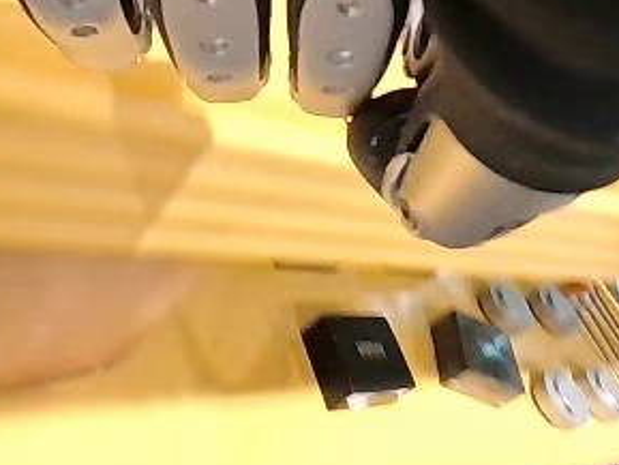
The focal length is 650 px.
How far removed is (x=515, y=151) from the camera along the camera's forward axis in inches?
3.13

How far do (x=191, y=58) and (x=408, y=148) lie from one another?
0.133ft

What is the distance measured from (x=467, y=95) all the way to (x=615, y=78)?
0.02m

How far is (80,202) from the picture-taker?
0.14m

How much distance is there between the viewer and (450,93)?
0.08 m

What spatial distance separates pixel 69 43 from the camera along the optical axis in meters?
0.11

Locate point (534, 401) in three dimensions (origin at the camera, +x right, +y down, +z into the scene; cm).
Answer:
(33.7, 24.8, 103.2)

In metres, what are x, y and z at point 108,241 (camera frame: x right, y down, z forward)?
(-0.048, 0.002, 0.151)

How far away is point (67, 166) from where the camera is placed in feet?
0.42

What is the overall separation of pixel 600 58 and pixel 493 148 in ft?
0.08

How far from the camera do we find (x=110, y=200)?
141 mm

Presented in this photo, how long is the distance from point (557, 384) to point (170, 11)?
1081mm

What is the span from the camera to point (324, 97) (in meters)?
0.11

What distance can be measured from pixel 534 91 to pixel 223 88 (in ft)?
0.22

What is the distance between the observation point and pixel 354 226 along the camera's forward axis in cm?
18.8

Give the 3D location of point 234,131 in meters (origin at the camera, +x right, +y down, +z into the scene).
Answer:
(-0.017, -0.023, 0.141)

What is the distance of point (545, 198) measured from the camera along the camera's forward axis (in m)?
0.09

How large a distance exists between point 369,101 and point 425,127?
2.6 centimetres
